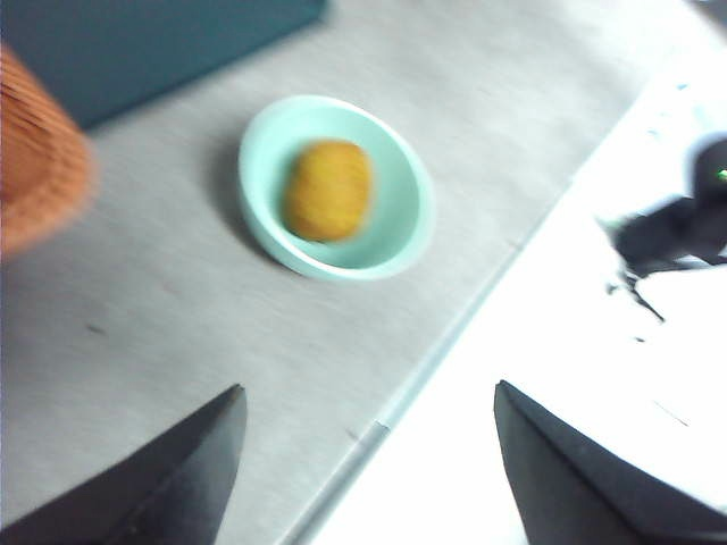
<question>Operator check: the small oval brownish-orange fruit left or right of TCP? Return JSON.</question>
<answer>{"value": "left"}</answer>
<question>In the wrist cam view, is the brown woven wicker basket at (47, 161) up or down from where the gripper points, and by how much, in cm? A rough figure will do. Return JSON. Count down as positive.</question>
<answer>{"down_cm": -4}</answer>
<question>The brown woven wicker basket is to the right of the end effector, true? Return JSON.</question>
<answer>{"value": false}</answer>
<question>Tool tip moves 40cm along its heading. Still short of the bowl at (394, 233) afterwards? Return JSON.</question>
<answer>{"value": false}</answer>
